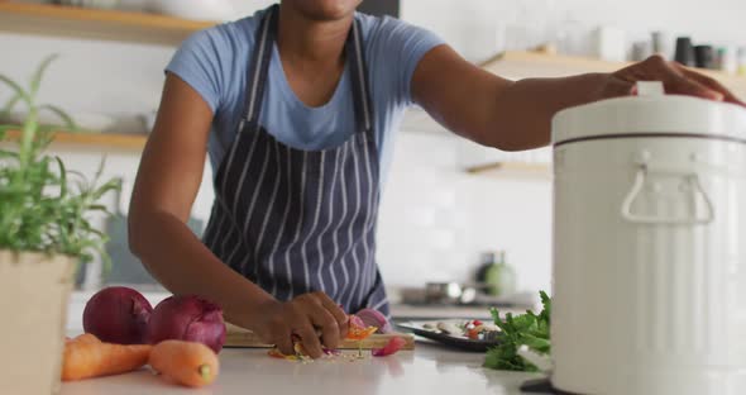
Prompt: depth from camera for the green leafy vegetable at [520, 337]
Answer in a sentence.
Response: In camera coordinates, the green leafy vegetable at [520, 337] has a depth of 1.71 metres.

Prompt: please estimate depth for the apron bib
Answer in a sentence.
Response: The image puts the apron bib at a depth of 2.50 metres.

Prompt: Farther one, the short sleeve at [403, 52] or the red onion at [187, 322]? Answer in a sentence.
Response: Ranking the short sleeve at [403, 52] and the red onion at [187, 322] by depth, the farther comes out as the short sleeve.

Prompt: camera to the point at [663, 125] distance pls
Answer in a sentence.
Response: Relative to the camera, the point at [663, 125] sits at a depth of 1.41 metres.

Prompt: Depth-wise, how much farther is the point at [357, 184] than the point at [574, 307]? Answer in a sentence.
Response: The point at [357, 184] is more remote from the camera than the point at [574, 307] by 1.10 metres.

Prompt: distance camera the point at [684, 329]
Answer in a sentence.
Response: Measured from the camera, the point at [684, 329] is 1.40 metres away.

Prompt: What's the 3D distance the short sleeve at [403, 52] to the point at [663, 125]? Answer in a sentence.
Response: From the short sleeve at [403, 52] to the point at [663, 125] it is 1.11 metres.

